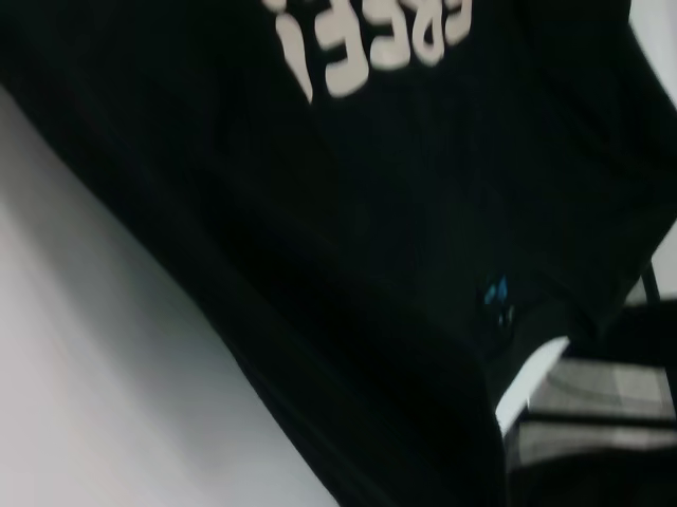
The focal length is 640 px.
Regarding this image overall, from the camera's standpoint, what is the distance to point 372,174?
278 mm

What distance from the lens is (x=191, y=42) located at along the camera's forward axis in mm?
211

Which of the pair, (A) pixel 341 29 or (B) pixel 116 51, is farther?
(A) pixel 341 29

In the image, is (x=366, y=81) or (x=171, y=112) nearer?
(x=171, y=112)

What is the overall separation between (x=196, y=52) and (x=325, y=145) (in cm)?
6.6

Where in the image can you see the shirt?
(349,211)

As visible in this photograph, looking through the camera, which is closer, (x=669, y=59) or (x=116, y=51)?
(x=116, y=51)

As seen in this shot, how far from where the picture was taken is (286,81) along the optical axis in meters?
0.24

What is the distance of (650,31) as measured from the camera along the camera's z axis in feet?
2.04

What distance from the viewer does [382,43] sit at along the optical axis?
0.956 ft

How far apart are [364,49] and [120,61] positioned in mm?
123

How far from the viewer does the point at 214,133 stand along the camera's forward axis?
216mm

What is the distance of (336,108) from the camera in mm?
266

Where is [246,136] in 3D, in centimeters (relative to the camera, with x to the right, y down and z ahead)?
(-3.0, -4.3, 23.0)

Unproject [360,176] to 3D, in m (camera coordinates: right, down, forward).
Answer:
(0.012, -0.034, 0.272)

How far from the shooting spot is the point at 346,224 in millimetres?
265

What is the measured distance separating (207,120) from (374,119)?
9.2 centimetres
